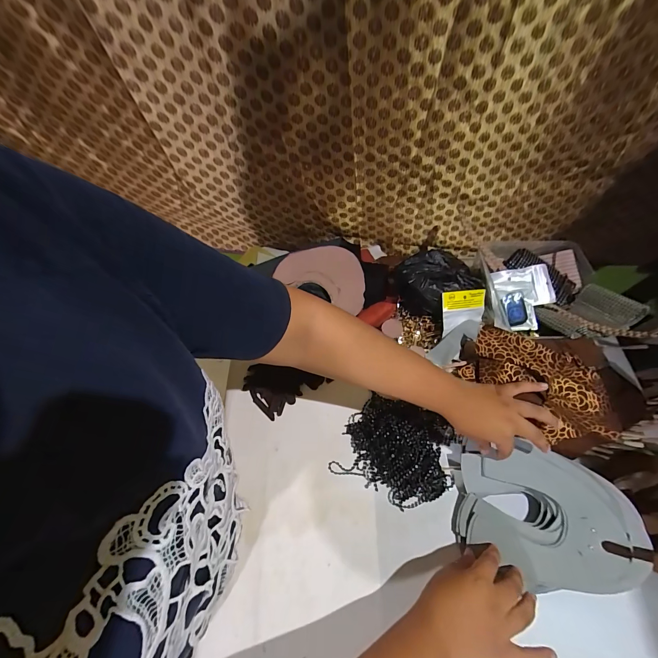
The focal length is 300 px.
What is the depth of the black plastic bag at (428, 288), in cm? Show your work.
Edges: (401, 306), (463, 261)
True size: about 13.4 cm
Size in the image = sqrt((463 - 401)^2 + (306 - 261)^2) = 77 px
Distance from the camera = focal length * true size / size in the image = 300 * 13.4 / 77 = 52.2 cm
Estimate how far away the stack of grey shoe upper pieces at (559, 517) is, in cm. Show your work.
Edges: (451, 521), (643, 521)
True size: about 24.7 cm
Size in the image = 643 - 451 = 192 px
Distance from the camera = focal length * true size / size in the image = 300 * 24.7 / 192 = 38.6 cm
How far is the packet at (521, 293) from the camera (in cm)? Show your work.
Edges: (488, 296), (555, 296)
True size: about 11.6 cm
Size in the image = 555 - 488 = 67 px
Distance from the camera = focal length * true size / size in the image = 300 * 11.6 / 67 = 51.9 cm
